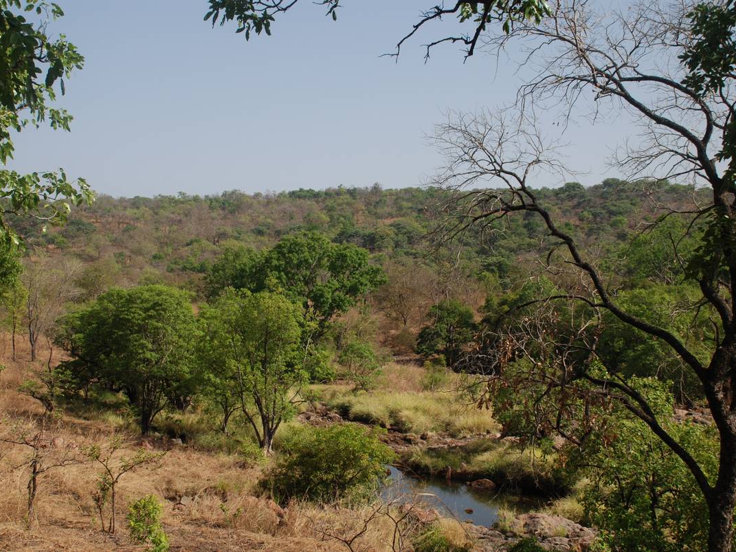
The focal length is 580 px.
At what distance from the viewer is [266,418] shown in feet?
60.5

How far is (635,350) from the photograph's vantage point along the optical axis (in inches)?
906

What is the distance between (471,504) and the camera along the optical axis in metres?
16.8

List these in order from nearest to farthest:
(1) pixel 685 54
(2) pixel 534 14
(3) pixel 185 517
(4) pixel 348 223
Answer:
(2) pixel 534 14 < (1) pixel 685 54 < (3) pixel 185 517 < (4) pixel 348 223

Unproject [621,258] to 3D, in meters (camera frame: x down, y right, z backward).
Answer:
(-0.25, 3.75, -8.70)

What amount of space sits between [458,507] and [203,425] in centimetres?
950

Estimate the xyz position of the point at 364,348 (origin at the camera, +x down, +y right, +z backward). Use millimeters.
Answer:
(4017, -204, -31991)

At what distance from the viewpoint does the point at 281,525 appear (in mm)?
9253

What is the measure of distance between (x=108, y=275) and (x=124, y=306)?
25.6 meters

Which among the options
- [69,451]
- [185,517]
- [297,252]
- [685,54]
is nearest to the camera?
[685,54]

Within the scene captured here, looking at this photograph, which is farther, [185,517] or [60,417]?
[60,417]

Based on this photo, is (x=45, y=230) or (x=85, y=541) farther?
(x=85, y=541)

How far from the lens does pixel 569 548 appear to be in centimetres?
1098

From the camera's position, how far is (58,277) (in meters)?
34.1

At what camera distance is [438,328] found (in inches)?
1388

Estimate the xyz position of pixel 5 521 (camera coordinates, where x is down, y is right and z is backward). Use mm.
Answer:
(3218, -4751, -7478)

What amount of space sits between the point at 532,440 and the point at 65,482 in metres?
8.19

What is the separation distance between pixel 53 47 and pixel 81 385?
19.2m

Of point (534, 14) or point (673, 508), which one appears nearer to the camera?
point (534, 14)

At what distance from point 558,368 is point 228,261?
36695 millimetres

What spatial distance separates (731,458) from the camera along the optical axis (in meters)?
5.93

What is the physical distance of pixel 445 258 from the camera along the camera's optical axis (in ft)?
28.7

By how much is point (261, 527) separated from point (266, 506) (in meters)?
0.81
